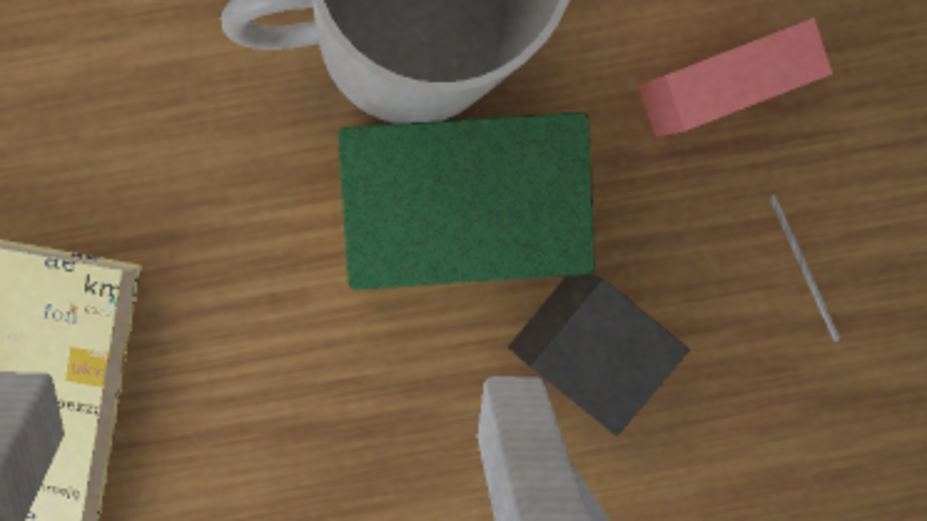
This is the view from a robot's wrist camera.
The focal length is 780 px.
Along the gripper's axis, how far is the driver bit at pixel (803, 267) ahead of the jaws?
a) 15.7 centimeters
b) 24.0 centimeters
b)
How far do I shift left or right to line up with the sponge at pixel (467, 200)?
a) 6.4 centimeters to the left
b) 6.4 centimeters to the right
b)
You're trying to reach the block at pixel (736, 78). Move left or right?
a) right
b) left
a)
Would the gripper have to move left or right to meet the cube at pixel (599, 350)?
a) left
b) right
b)
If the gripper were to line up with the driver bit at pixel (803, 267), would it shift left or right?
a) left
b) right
b)
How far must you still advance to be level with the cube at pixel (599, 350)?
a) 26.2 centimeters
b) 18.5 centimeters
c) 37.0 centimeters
b)
